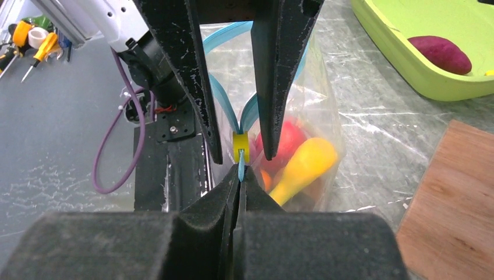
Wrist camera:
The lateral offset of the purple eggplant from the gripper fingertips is 11.7 in right.
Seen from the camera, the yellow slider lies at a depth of 5.6 in.
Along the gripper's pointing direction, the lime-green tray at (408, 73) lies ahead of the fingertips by 10.0 in.
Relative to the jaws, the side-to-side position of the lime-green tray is 9.9 in right.
